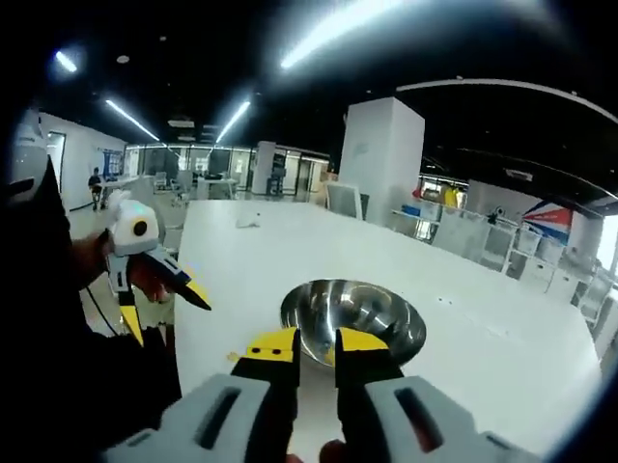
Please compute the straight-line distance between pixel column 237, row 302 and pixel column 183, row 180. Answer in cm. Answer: 665.1
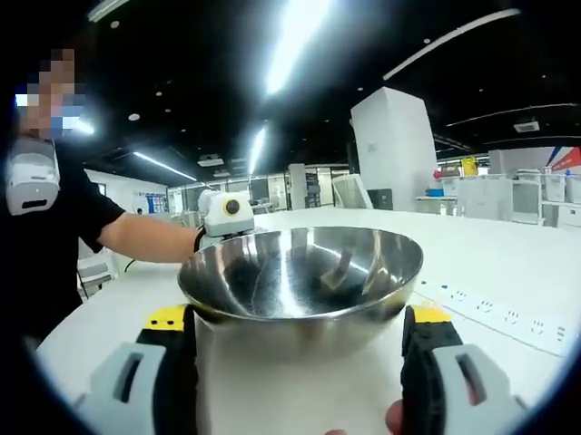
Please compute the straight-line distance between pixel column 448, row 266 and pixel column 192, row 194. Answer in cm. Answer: 690.5
